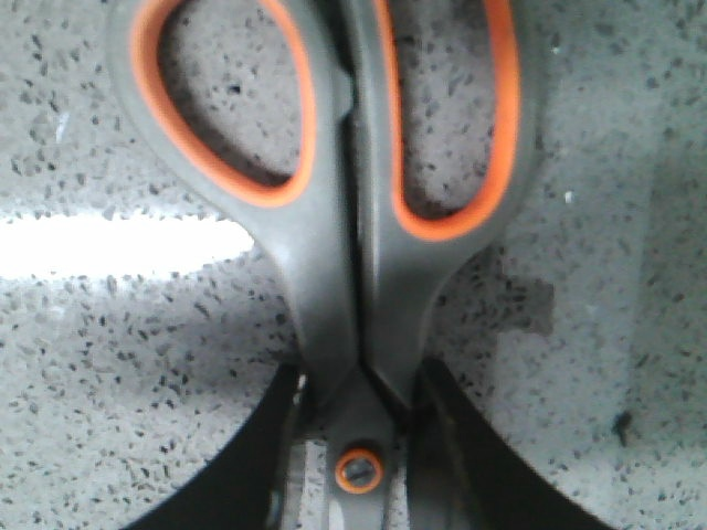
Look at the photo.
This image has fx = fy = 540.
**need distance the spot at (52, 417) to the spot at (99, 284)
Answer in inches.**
~1.4in

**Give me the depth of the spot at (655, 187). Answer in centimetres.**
~11.9cm

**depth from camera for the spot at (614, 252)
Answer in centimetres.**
~12.2cm

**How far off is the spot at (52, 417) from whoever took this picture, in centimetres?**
~12.4cm

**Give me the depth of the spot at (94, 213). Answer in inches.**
~4.5in

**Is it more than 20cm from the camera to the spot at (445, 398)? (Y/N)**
N

